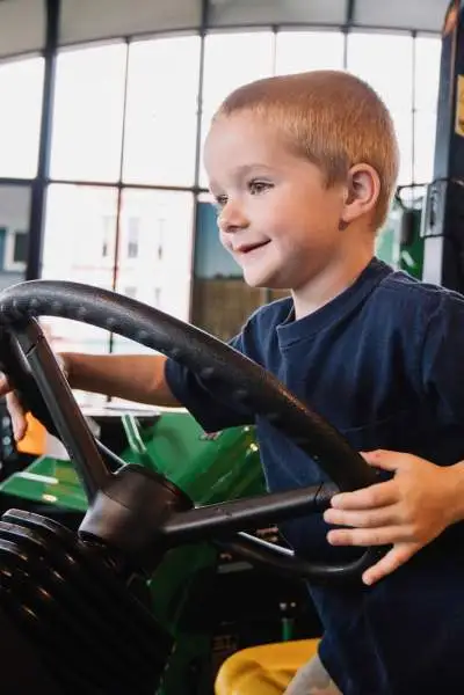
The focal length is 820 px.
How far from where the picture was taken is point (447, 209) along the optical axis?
1533mm

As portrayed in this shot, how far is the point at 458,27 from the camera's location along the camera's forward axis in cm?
154

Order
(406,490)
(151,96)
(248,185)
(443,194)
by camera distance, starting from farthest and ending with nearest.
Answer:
1. (151,96)
2. (443,194)
3. (248,185)
4. (406,490)

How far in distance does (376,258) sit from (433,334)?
0.19 m

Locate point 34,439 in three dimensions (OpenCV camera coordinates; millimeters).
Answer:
(-474, 221, 1976)

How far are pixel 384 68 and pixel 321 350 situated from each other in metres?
7.07

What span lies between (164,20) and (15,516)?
7.00 meters

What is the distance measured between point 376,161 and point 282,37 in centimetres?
687

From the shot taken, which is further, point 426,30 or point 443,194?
point 426,30

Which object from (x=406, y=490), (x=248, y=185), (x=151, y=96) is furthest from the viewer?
(x=151, y=96)

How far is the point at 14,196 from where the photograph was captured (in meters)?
6.64

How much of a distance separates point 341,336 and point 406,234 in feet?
3.90

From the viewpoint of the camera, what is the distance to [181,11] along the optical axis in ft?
23.0

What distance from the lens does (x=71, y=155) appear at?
22.1ft

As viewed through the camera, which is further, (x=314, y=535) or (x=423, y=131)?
(x=423, y=131)

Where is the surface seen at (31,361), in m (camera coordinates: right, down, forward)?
(-0.19, 0.01, 0.77)

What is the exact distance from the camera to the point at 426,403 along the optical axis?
2.82 ft

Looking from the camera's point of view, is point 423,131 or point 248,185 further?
point 423,131

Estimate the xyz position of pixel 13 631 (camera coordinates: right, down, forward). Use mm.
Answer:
(-164, 213, 618)

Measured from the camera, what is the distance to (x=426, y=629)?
89cm

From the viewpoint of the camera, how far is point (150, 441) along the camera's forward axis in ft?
5.53

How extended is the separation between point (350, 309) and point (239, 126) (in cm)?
23

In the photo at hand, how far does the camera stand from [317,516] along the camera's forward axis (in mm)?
941
